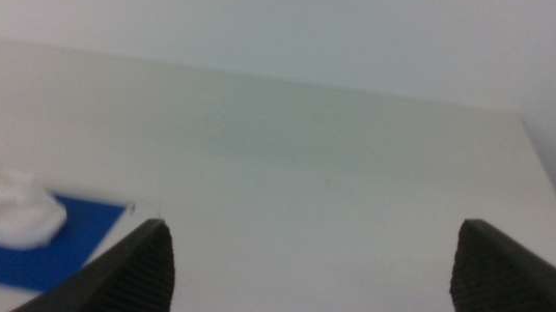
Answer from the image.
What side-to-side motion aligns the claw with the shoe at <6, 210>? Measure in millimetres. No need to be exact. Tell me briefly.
223 mm left, roughly.
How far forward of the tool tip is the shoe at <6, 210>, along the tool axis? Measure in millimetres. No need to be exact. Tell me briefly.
About 212 mm along the axis.
